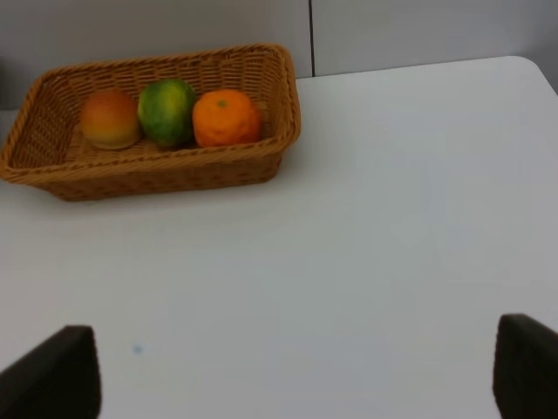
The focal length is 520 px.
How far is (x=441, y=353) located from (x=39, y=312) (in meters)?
0.337

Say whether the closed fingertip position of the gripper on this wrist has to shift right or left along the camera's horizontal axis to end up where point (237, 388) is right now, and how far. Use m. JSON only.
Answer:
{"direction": "left", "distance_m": 0.035}

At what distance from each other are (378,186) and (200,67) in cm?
25.7

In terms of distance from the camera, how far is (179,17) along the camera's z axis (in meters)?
0.610

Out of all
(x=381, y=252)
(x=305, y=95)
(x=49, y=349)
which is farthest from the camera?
(x=305, y=95)

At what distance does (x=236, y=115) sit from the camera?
0.533 meters

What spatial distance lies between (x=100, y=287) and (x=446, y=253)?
30.9cm

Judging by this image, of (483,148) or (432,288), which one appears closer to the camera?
(432,288)

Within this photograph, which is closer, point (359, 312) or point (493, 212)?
point (359, 312)

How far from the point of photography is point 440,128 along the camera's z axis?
0.580 metres

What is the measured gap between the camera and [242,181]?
538 mm

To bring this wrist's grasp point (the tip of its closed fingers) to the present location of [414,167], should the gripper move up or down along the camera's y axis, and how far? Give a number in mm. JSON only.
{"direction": "up", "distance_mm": 79}

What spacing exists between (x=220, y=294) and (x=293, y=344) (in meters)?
0.081

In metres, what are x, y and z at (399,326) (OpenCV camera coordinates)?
(0.097, 0.089, 0.419)

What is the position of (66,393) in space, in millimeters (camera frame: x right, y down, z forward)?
(-41, 35, 104)

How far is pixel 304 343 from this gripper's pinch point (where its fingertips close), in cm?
30.6

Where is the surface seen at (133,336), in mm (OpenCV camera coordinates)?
(-118, 101, 436)

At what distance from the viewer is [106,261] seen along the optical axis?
0.495 meters

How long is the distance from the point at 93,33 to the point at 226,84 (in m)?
0.164

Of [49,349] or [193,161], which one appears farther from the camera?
[193,161]

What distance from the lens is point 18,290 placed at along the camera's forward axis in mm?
482

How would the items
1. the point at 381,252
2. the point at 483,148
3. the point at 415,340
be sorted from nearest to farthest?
the point at 415,340 → the point at 381,252 → the point at 483,148

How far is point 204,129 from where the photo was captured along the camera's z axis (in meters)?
0.532

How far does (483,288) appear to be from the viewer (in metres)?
0.436

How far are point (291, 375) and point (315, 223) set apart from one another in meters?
0.156

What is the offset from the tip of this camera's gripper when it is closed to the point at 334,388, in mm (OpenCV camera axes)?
(37, 98, 270)

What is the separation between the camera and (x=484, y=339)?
0.405m
